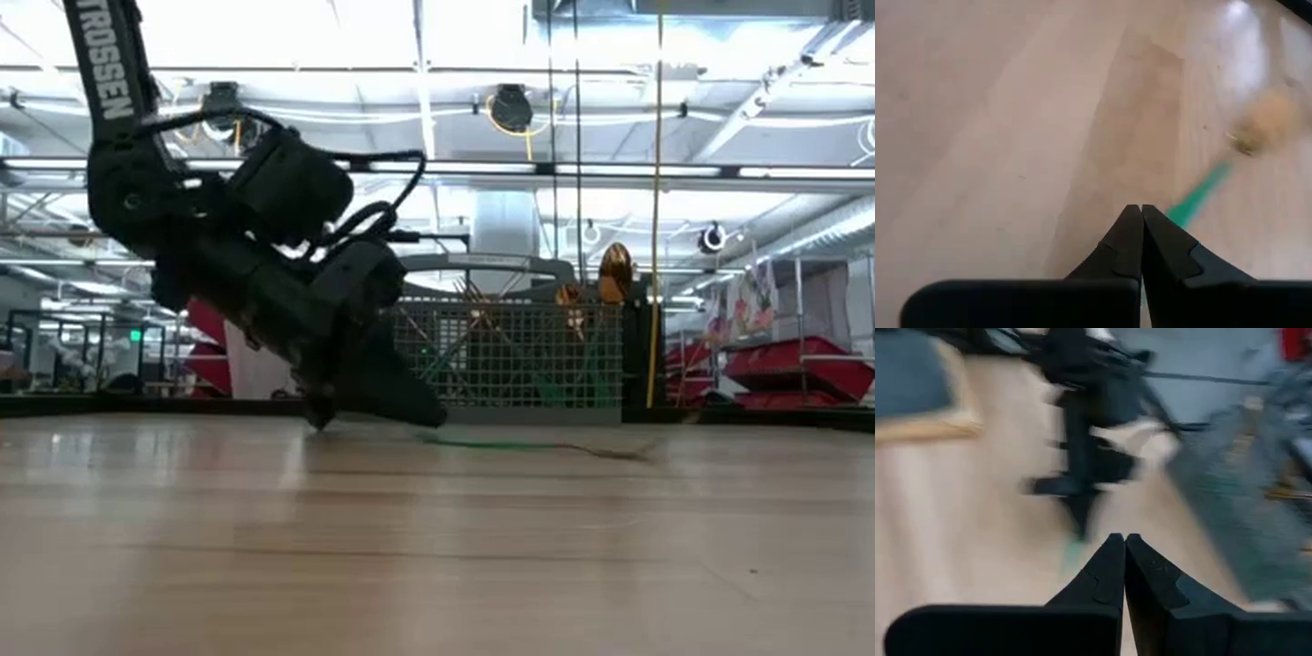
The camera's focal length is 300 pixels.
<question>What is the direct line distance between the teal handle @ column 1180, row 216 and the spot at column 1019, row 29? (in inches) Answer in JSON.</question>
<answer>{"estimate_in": 4.6}</answer>
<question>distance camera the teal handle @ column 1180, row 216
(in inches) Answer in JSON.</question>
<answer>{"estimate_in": 5.0}</answer>
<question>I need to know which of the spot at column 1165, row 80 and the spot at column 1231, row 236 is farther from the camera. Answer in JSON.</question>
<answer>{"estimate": "spot at column 1165, row 80"}</answer>
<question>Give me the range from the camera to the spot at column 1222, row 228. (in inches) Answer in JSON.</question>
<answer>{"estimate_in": 5.3}</answer>
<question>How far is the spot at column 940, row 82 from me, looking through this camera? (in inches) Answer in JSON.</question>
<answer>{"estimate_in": 4.5}</answer>
